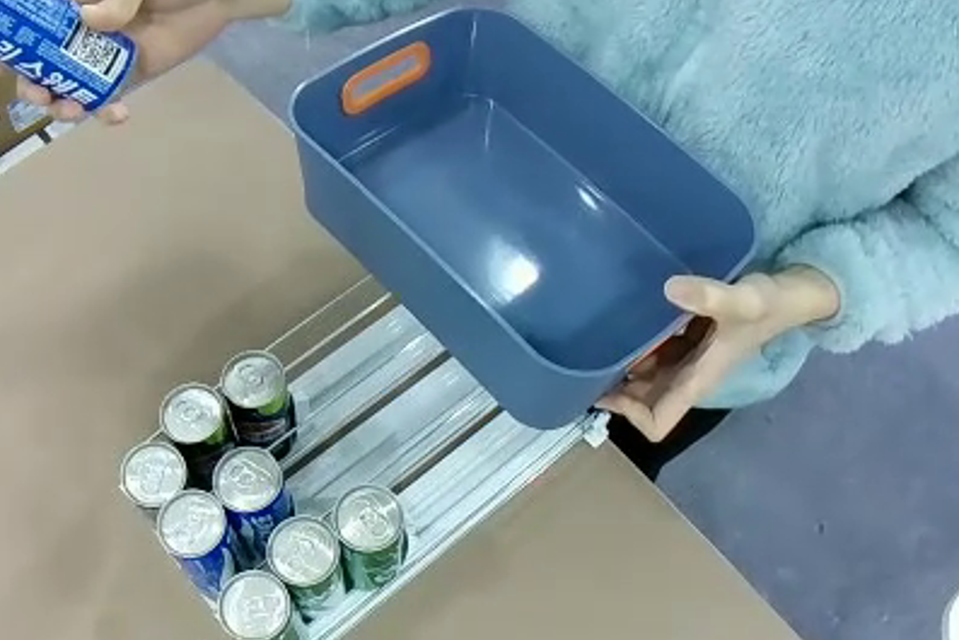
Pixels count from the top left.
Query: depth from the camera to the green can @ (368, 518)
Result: Depth: 61.9 cm.
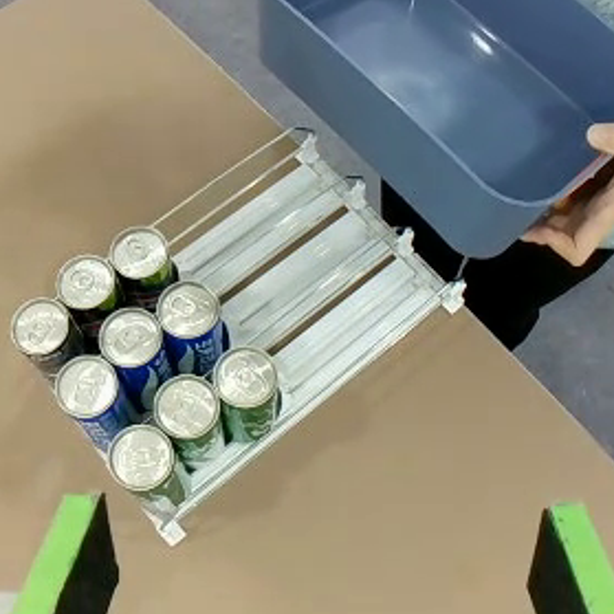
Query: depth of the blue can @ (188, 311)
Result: Depth: 63.9 cm.
